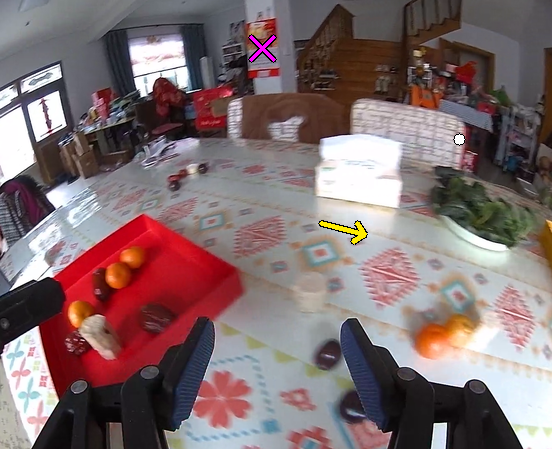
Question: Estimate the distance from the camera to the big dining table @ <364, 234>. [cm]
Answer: Approximately 35.2 cm.

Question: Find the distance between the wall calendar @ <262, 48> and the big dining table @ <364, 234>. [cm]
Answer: I'd say 266.1 cm.

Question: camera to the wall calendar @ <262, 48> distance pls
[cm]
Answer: It's 222.8 cm away.

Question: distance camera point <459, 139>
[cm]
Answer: 69.6 cm, roughly.

